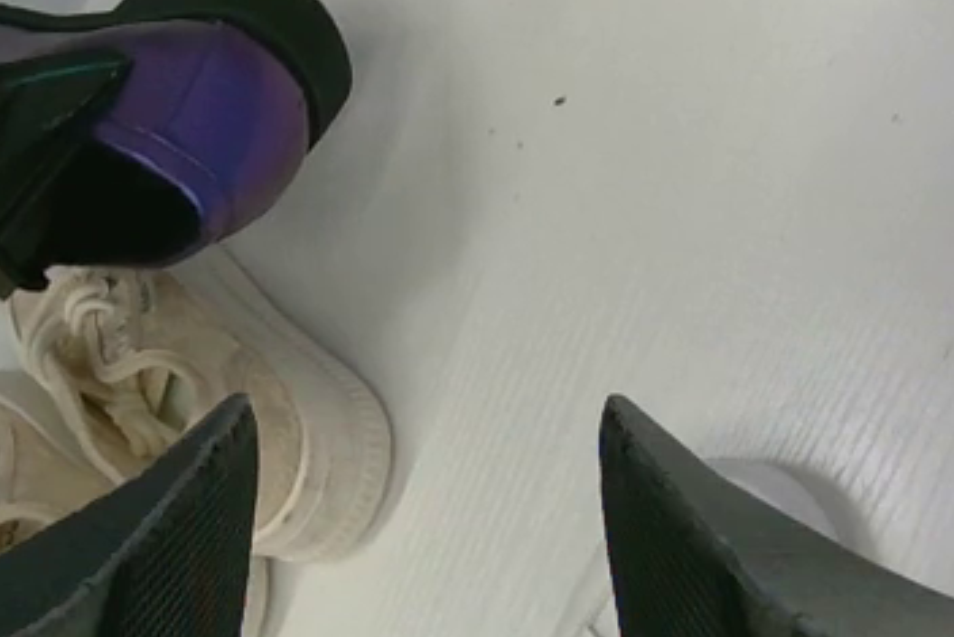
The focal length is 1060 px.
How much farther forward along the approach axis is the glossy purple shoe than the fingertips? 21.3 cm.
lateral offset of the glossy purple shoe from the gripper fingers? 6.6 cm to the left.
